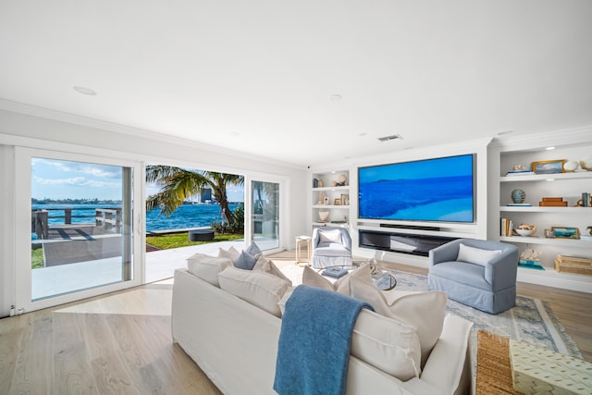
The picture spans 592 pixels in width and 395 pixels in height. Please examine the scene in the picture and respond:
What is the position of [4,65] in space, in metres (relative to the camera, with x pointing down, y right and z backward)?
(-1.07, -2.36, -1.90)

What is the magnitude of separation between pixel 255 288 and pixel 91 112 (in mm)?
3059

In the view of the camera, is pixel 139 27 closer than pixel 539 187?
Yes

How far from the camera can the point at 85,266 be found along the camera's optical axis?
3.17m

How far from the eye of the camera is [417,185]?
15.5 ft

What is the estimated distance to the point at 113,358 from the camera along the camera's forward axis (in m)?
1.92

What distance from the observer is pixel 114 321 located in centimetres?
250

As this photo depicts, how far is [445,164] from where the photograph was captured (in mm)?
4379

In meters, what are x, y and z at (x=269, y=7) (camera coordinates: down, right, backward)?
(-1.09, -0.15, -1.35)

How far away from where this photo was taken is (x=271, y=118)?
9.99 feet

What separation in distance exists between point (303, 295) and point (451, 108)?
9.25 feet

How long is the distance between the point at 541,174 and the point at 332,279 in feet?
12.0

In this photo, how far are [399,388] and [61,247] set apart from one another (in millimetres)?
3999

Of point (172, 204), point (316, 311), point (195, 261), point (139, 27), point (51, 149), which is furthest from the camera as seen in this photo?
point (172, 204)

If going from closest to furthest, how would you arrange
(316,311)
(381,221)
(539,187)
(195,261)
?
1. (316,311)
2. (195,261)
3. (539,187)
4. (381,221)

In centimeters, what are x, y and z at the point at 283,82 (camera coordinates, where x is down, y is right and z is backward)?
(-105, -11, -216)

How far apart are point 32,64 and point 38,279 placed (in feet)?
8.06

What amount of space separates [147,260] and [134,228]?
208 cm

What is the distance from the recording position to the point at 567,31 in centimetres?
153

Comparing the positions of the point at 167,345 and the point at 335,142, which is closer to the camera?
the point at 167,345

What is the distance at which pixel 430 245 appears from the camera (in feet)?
14.6

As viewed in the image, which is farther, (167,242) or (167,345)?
(167,242)

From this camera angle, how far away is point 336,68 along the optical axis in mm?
1950
